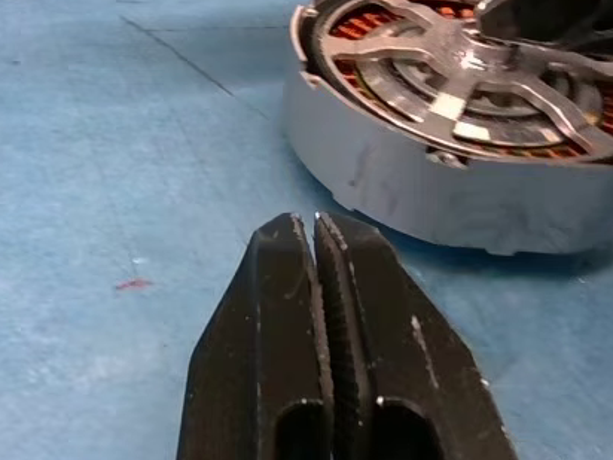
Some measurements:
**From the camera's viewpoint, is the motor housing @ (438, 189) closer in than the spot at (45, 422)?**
Nope

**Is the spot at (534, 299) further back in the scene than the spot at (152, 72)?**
Nope

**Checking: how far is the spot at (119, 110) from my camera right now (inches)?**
Its depth is about 6.5 inches.

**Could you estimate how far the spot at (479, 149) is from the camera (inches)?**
Somewhere near 4.9 inches.

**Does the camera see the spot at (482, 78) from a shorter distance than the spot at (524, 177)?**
Nope

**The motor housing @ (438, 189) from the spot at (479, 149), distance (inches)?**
Around 0.5 inches.

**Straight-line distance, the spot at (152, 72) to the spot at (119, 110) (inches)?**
0.9 inches or so.

